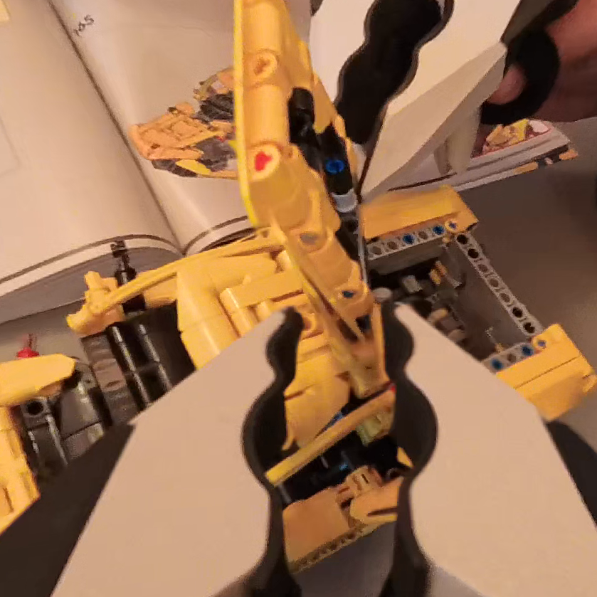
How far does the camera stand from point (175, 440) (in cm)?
9.1

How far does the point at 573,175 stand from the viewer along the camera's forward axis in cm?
35.7

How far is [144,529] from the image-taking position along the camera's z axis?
0.246 feet

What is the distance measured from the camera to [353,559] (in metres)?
0.20

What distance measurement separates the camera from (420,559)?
0.222 ft

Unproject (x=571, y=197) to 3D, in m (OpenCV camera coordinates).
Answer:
(0.168, -0.060, 0.344)

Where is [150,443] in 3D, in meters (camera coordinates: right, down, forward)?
(-0.023, 0.023, 0.091)

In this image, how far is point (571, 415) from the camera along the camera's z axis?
0.25 metres

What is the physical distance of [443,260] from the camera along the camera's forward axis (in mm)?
256

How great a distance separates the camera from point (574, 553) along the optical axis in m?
0.07

